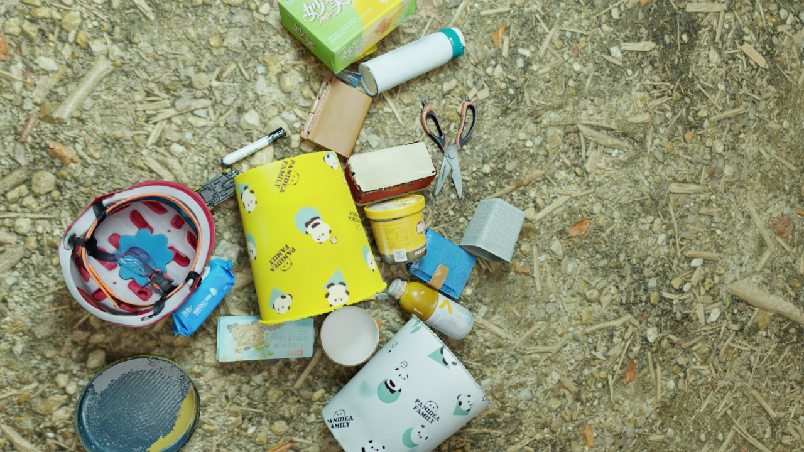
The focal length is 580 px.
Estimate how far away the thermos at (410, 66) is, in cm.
114.7
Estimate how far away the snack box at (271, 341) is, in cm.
107.0
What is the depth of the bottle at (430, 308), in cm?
117.8
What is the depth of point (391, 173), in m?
1.08
